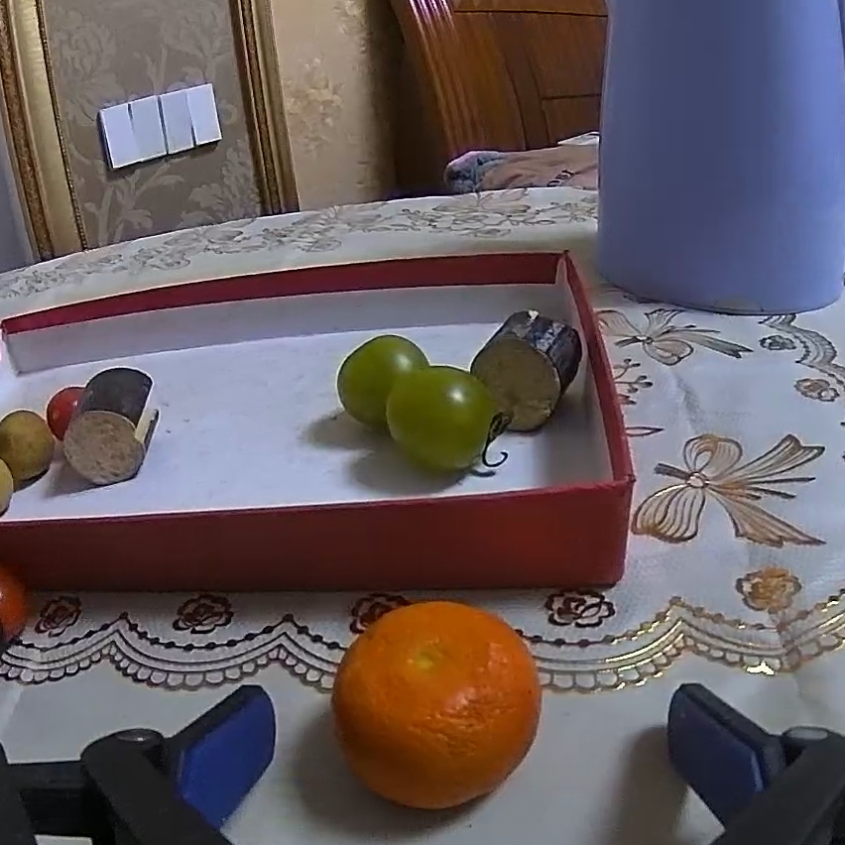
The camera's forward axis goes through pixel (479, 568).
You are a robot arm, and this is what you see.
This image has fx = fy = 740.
Roughly where is the tall blue kettle relative to the camera, in millimeters? Use x right, y up, z backward for the axes and give x, y, z.
(129, 202, -309)
